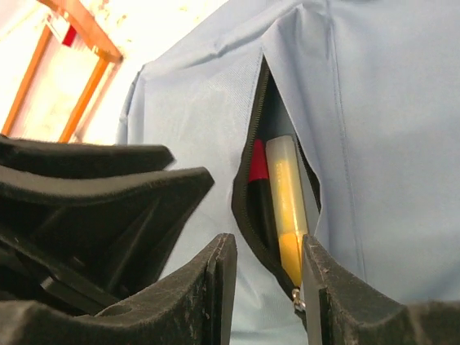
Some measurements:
[request] Q: lateral offset of the blue fabric near 452,112 from the end effector's fingertips. (Unit: centimeters) Reply in plain English.
[reply] It's 11.8 cm right.
[request] how much further does the gripper need to advance to be level with the blue fabric near 452,112
(Unit: centimeters) Reply in plain English.
[reply] About 10.9 cm.
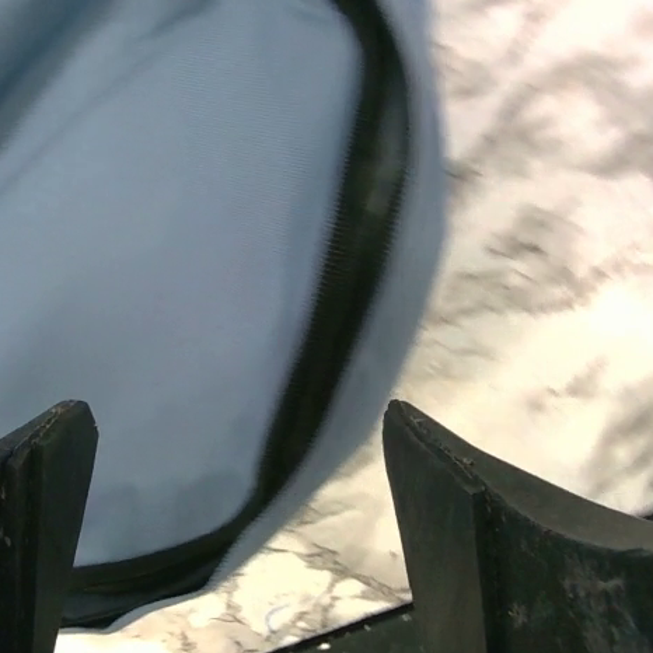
[request] Q: lateral offset of the soft dusty-blue fabric backpack near 79,199 from the end effector's fingertips. (Unit: centimeters) Reply in plain English.
[reply] It's 7.2 cm left.
[request] how much further does the gripper need to advance to be level with the soft dusty-blue fabric backpack near 79,199
(Unit: centimeters) Reply in plain English.
[reply] About 13.3 cm.
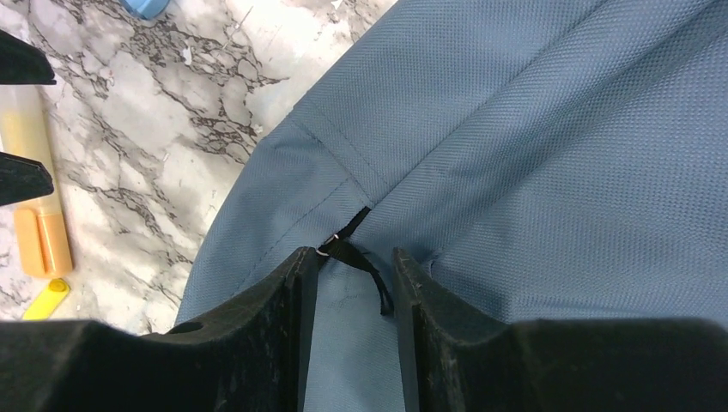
[request] Q: lateral offset of the yellow cap near 46,262 from the end effector's fingertips. (Unit: centimeters) Reply in plain English.
[reply] It's 18.8 cm left.
[request] how much further does the gripper need to advance to be level with the yellow cap near 46,262
(Unit: centimeters) Reply in plain English.
[reply] About 3.7 cm.
